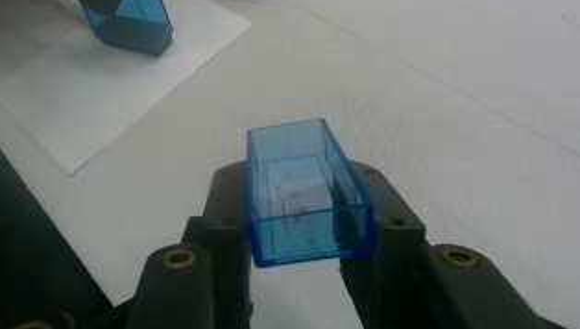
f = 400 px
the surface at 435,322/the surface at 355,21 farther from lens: the surface at 355,21
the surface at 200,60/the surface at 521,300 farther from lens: the surface at 200,60
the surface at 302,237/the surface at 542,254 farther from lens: the surface at 542,254
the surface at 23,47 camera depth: 26.9 cm
